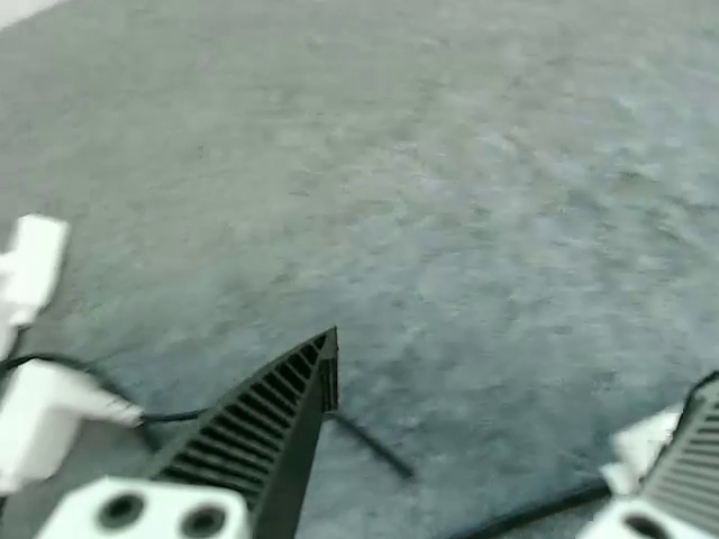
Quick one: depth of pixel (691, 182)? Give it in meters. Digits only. 0.211
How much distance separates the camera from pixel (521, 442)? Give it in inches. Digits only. 7.6
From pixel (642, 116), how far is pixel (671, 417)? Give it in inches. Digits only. 5.3
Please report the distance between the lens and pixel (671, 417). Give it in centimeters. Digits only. 16.7
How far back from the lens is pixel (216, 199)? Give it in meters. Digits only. 0.269
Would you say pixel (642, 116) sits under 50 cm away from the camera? yes
